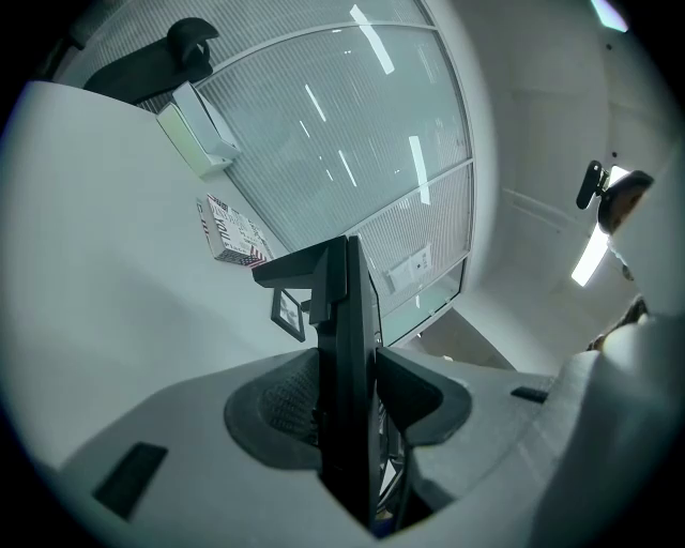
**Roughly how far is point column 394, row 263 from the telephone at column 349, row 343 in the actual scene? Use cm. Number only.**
126.3

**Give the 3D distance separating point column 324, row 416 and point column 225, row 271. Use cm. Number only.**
31.1

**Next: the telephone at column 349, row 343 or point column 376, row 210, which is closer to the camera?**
telephone at column 349, row 343

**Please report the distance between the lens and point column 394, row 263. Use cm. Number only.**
129.1

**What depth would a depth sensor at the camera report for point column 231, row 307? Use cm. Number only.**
24.3

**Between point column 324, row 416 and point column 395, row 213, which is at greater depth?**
point column 395, row 213

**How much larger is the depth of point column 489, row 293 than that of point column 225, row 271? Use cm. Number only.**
195.9

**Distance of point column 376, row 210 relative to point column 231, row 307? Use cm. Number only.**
92.9

